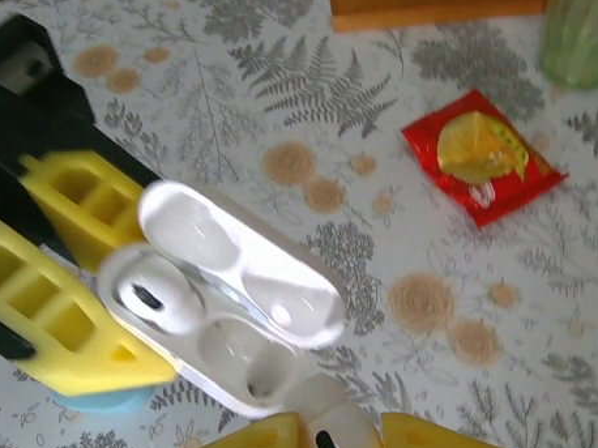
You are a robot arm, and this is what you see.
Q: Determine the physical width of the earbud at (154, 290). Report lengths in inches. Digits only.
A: 0.6
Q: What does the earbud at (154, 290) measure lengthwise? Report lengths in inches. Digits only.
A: 0.9
